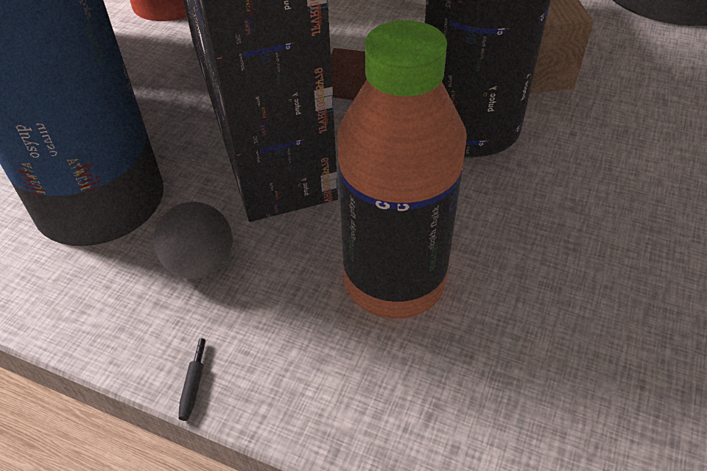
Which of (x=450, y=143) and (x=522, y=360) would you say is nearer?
(x=450, y=143)

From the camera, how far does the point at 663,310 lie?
33.2 cm

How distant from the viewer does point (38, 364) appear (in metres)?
0.320

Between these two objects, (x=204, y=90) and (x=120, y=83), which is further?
(x=204, y=90)

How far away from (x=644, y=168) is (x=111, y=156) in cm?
30.6

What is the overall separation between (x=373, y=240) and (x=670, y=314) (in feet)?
0.524

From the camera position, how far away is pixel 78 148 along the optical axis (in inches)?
12.58

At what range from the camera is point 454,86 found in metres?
0.370

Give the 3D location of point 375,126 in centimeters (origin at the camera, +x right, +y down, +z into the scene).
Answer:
(0.8, -4.2, 25.3)

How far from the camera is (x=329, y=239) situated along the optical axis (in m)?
0.367

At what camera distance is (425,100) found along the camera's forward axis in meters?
0.247

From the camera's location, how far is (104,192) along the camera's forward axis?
345 mm

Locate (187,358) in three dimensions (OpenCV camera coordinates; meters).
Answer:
(-0.080, 0.060, 0.319)

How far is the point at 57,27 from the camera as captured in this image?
0.915 ft

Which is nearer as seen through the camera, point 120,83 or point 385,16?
point 120,83

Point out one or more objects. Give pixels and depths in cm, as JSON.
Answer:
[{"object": "ball", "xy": [193, 240], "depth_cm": 32.2}]

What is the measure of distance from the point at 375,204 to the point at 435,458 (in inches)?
4.44

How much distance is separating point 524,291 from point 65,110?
240mm
